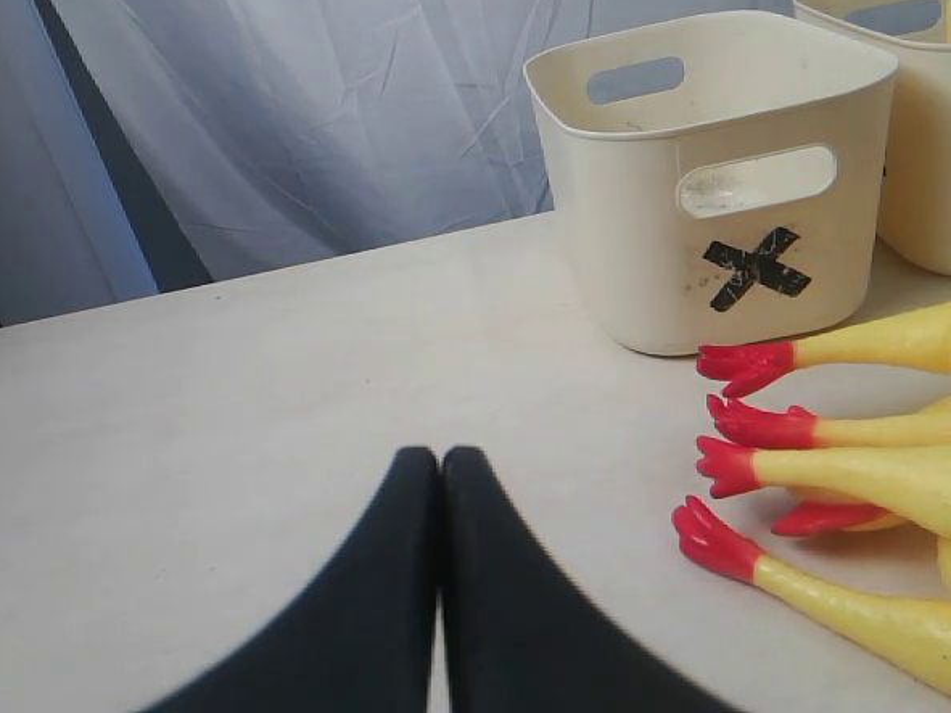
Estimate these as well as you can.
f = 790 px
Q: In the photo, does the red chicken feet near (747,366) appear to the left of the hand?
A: no
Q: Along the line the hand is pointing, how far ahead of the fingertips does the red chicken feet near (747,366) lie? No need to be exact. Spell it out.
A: two hundred one millimetres
